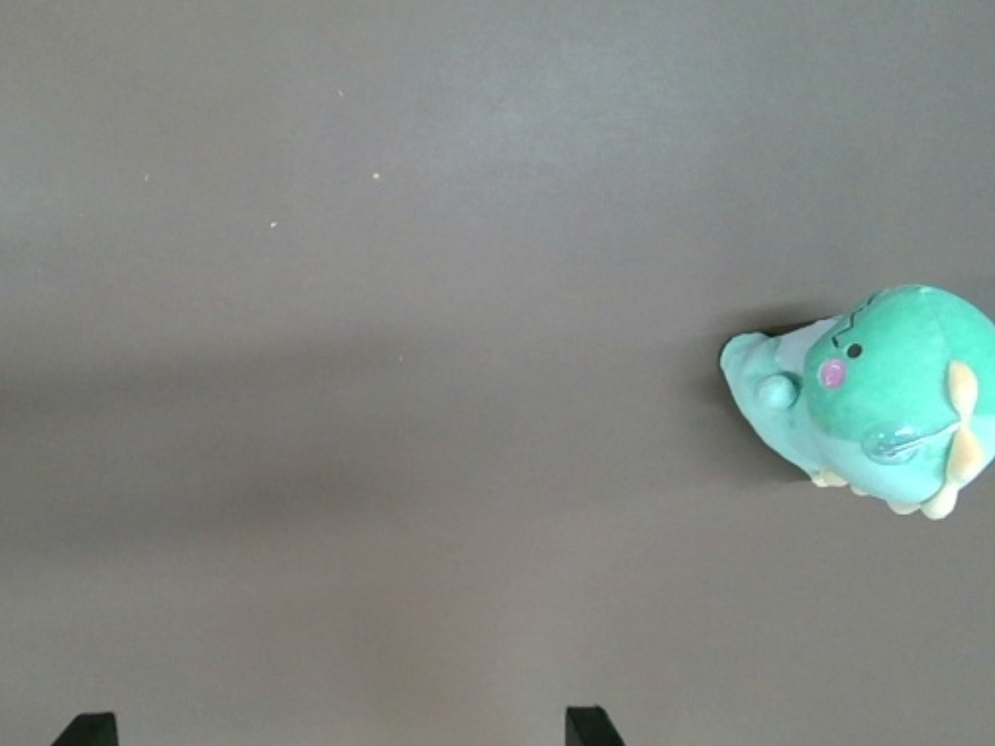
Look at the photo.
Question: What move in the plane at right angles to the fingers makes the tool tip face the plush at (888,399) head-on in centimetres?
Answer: right: 28.3 centimeters; up: 5.6 centimeters

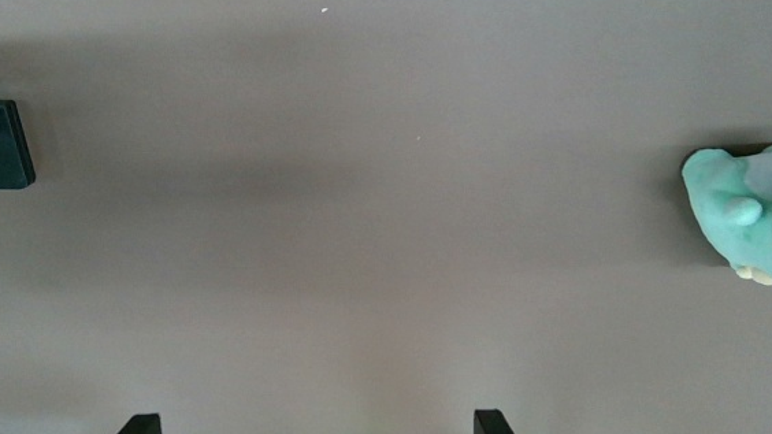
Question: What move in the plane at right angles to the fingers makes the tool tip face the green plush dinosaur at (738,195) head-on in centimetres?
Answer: right: 31.7 centimeters; up: 5.6 centimeters

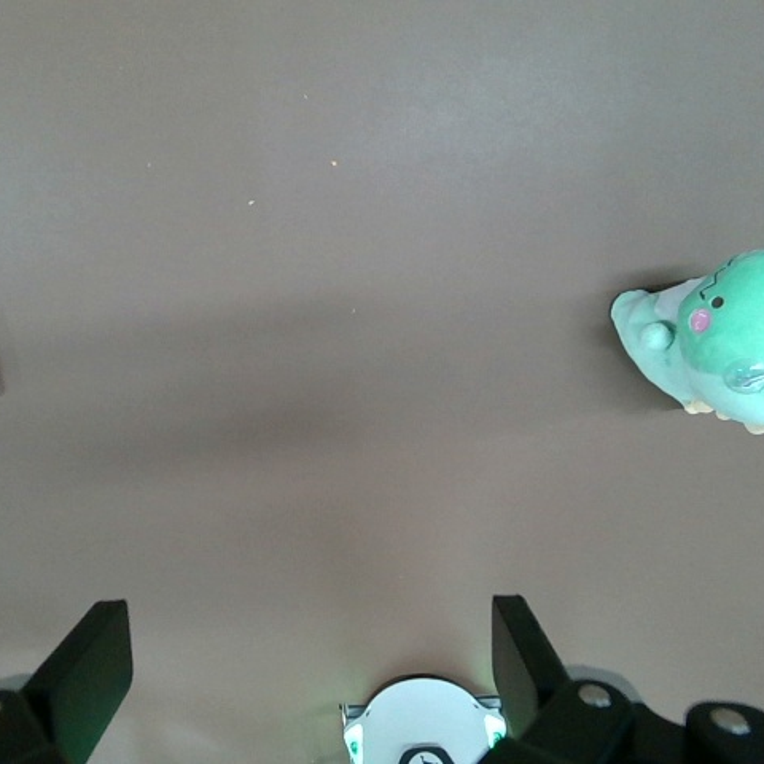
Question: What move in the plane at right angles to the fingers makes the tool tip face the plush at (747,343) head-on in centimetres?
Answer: right: 28.2 centimeters; up: 5.8 centimeters

